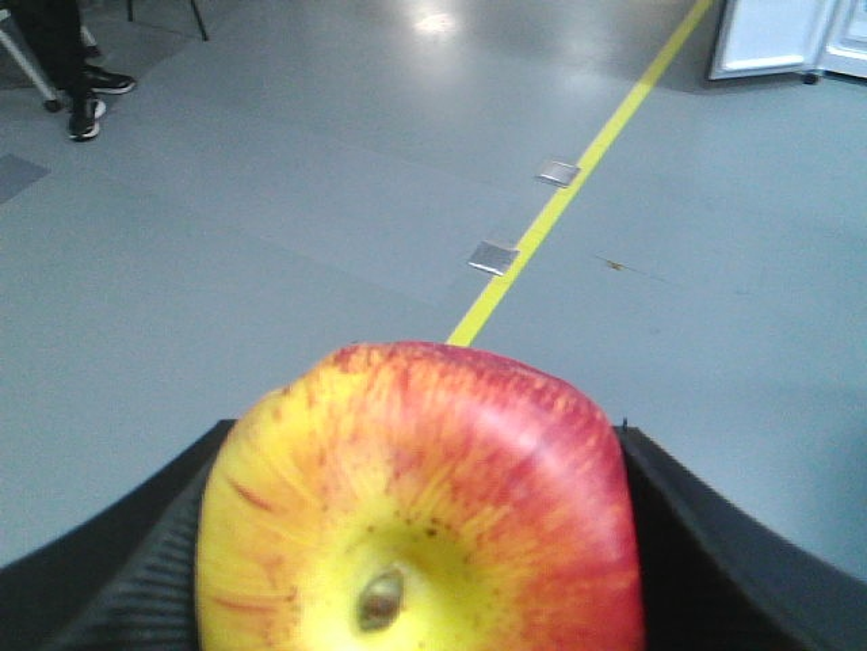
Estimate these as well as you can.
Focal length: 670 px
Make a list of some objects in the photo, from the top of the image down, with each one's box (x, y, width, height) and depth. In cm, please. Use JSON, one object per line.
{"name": "white cabinet", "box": [709, 0, 158, 80], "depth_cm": 223.2}
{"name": "black shoe", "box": [84, 65, 53, 30], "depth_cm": 266.4}
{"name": "black shoe", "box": [68, 91, 38, 51], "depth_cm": 246.9}
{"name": "metal floor plate", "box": [536, 160, 44, 27], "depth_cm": 211.8}
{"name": "metal floor plate", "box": [469, 241, 50, 34], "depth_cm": 187.1}

